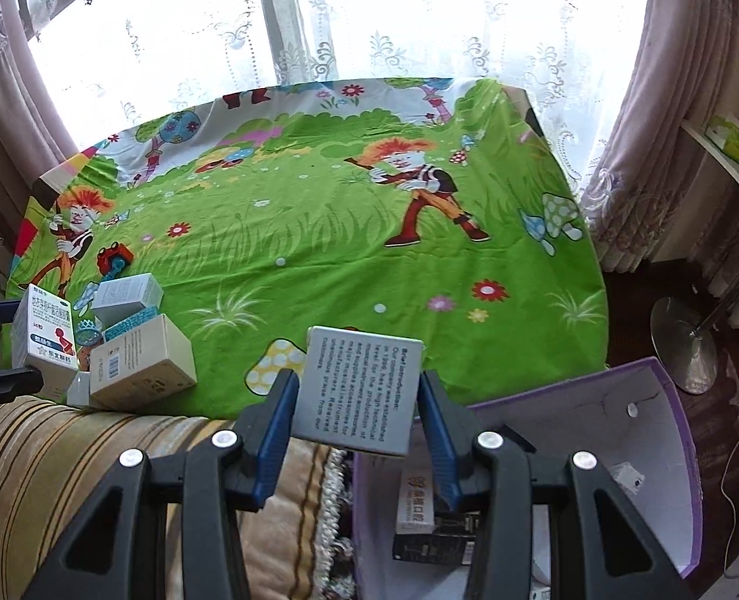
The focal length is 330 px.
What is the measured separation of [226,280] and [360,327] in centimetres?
15.6

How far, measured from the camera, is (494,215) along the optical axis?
1.197ft

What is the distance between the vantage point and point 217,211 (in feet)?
1.352

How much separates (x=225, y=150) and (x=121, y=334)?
0.436 meters

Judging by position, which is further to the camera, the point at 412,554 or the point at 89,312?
the point at 89,312

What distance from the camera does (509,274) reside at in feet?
1.026

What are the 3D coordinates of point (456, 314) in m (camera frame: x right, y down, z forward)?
(0.079, 0.014, 0.291)

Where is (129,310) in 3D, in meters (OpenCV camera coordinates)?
(-0.256, 0.013, 0.284)

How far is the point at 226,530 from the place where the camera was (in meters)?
0.049

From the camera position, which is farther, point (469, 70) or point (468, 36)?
point (469, 70)

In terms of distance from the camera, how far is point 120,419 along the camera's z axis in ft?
0.687

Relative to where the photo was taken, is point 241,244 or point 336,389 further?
point 241,244

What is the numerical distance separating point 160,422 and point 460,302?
0.921 feet

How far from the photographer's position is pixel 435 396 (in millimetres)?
101

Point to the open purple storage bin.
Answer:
[663, 439]

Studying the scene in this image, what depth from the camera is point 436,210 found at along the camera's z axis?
14.93 inches

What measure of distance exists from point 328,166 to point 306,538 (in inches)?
17.82

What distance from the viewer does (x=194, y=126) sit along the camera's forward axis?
1.849 ft
